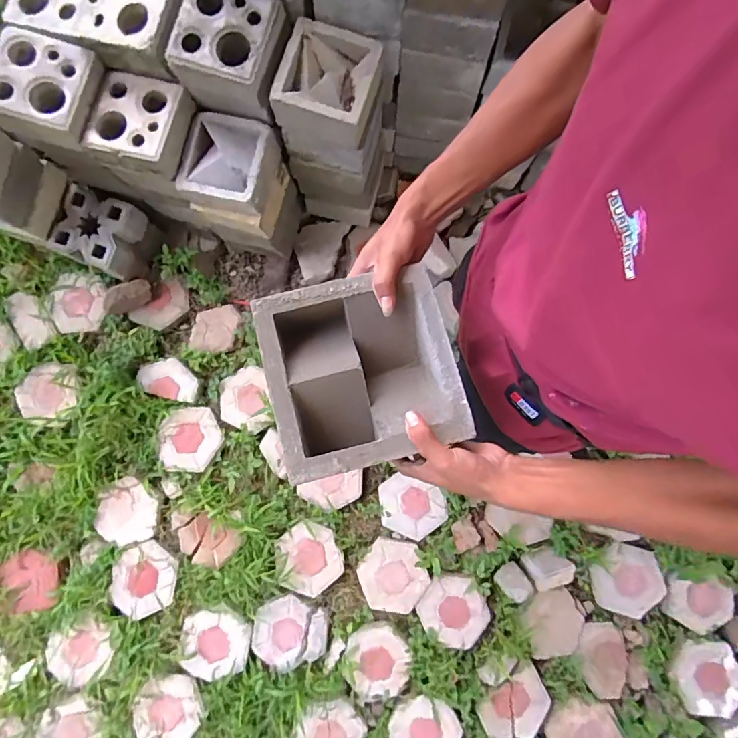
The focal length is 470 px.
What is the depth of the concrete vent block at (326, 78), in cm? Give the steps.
Opposite edges: (307, 18), (307, 154)
Actual size ≈ 31.5 cm
Size in the image = 154 - 18 = 136 px
Depth = focal length · actual size / size in the image = 470 · 31.5 / 136 = 108.9 cm
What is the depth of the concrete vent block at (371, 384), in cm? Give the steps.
Opposite edges: (269, 400), (454, 353)
Actual size ≈ 21.2 cm
Size in the image = √((454 - 269)² + (400 - 353)²) = 191 px
Depth = focal length · actual size / size in the image = 470 · 21.2 / 191 = 52.2 cm
